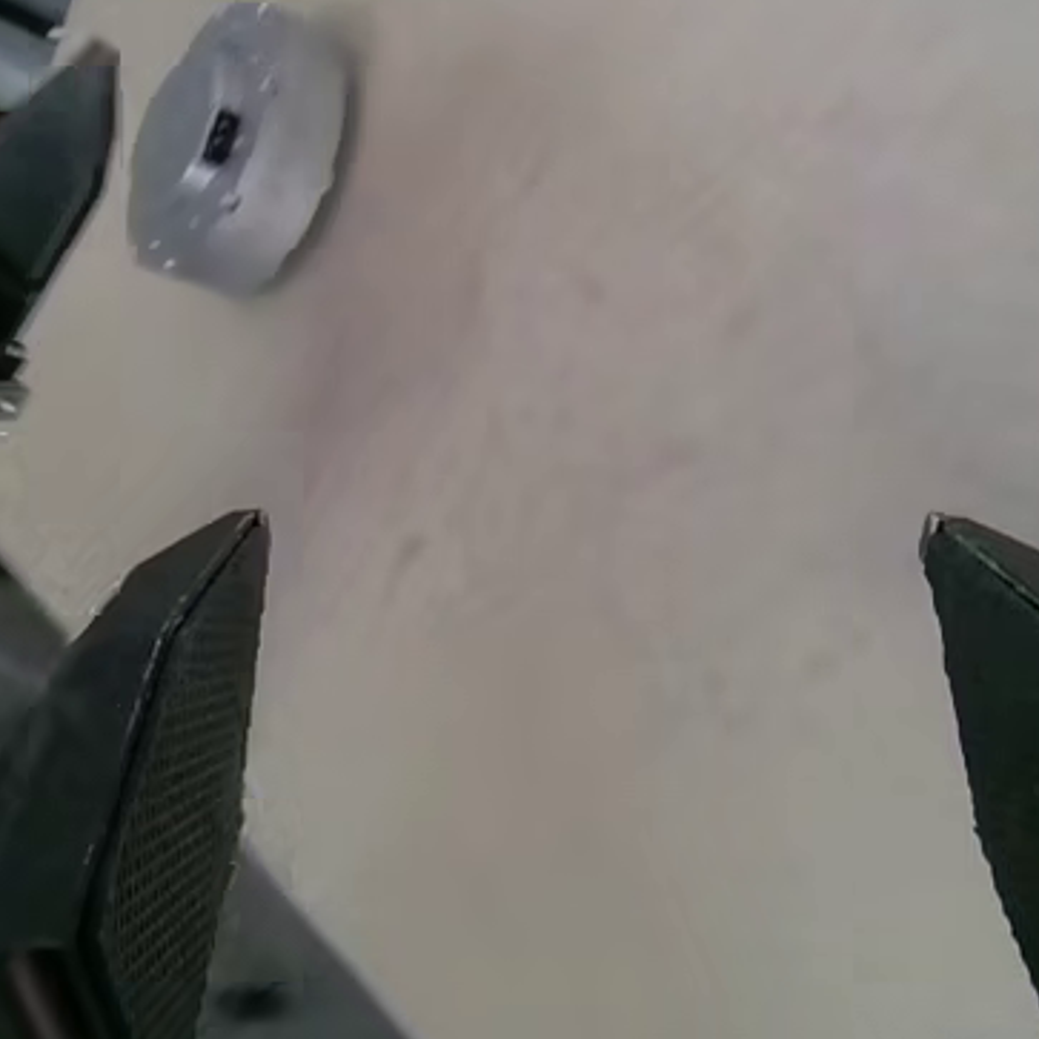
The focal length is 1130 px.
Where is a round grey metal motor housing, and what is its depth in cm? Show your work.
Location: (241, 147)
Endpoints: (196, 281), (286, 10)
Size in pixels = √((286 - 196)² + (281 - 10)²) = 286 px
True size ≈ 9.2 cm
Depth = focal length · true size / size in pixels = 1130 · 9.2 / 286 = 36.3 cm
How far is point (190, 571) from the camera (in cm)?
9.1
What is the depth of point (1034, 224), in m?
0.184
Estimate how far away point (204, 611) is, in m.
0.085
